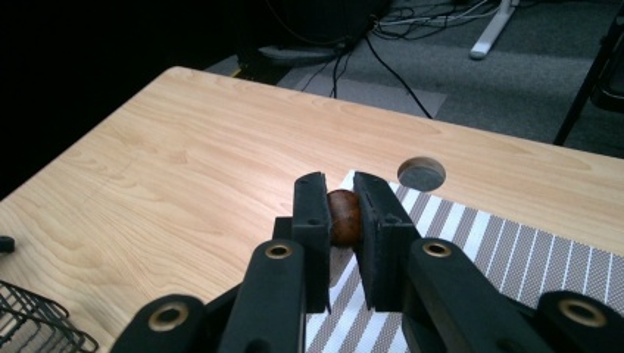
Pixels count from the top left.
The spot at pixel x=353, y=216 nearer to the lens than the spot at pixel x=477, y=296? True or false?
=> False
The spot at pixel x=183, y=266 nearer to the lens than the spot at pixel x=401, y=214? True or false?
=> False
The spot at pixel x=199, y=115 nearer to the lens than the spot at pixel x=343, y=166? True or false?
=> False
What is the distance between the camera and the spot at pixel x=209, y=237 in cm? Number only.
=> 35.8
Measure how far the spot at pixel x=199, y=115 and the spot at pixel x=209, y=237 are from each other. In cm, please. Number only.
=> 23.8
